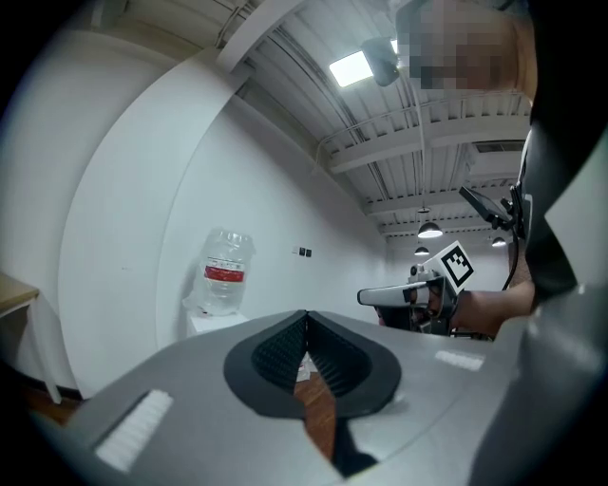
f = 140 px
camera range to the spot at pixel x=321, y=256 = 2.02 metres.
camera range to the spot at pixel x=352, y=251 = 2.90 metres.
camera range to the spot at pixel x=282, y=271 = 1.46 metres.
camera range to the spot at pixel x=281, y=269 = 1.45 metres.
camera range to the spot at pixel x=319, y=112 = 1.45 metres.
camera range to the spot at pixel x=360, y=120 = 1.49 metres.
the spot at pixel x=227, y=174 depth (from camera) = 1.03 metres.
